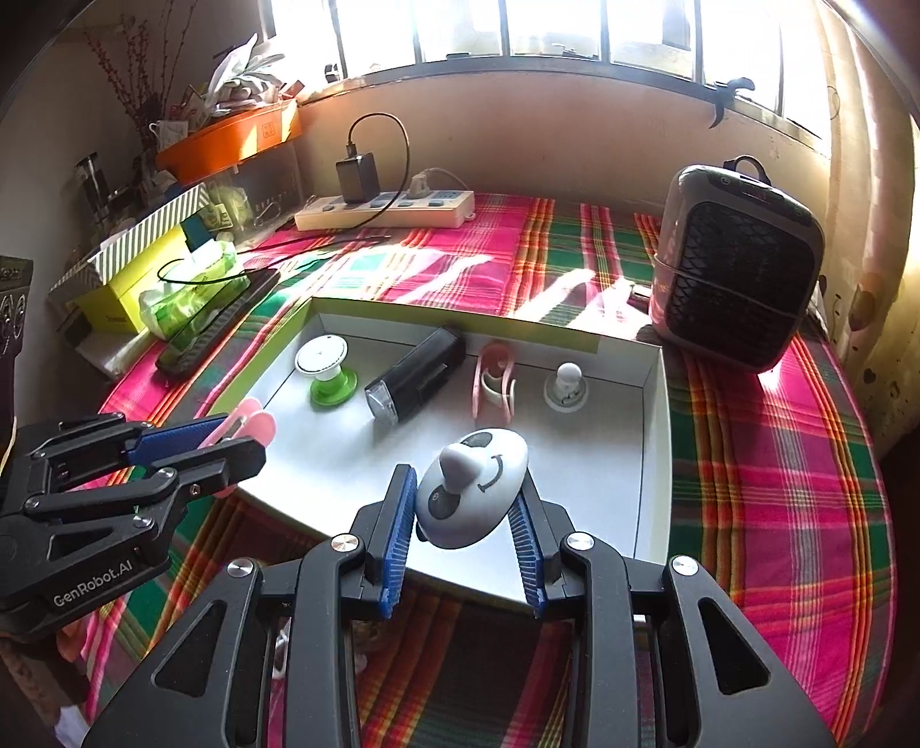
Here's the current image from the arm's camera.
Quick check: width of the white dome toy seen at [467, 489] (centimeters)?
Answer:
2.6cm
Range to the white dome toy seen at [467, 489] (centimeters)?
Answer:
9.8cm
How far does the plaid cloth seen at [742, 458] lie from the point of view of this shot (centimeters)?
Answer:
15.9cm
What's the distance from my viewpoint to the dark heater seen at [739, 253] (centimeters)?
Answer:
14.8cm
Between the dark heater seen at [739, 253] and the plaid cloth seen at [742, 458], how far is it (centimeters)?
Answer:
12.2cm
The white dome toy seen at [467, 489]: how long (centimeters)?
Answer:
4.2cm
